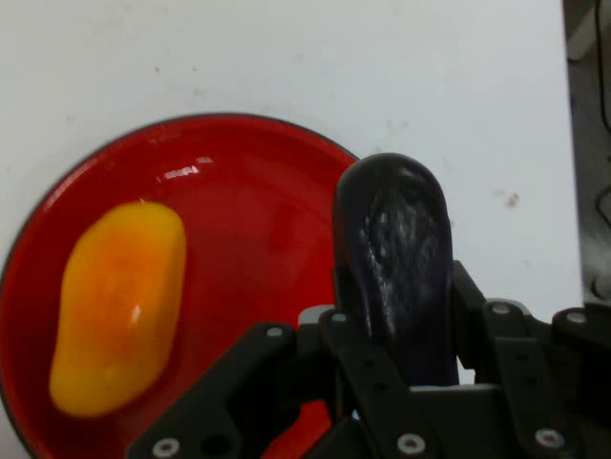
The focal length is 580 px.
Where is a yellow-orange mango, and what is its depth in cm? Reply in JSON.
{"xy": [121, 284], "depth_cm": 30.7}
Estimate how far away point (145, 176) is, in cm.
37.5
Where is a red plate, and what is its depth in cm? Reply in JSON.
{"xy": [249, 181], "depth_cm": 38.3}
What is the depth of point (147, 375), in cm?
31.2
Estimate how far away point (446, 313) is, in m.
0.174
